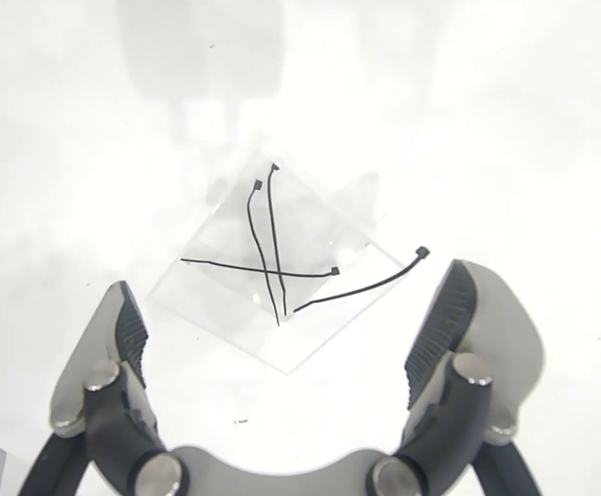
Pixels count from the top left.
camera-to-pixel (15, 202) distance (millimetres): 163
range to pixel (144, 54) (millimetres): 141
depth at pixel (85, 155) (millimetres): 156
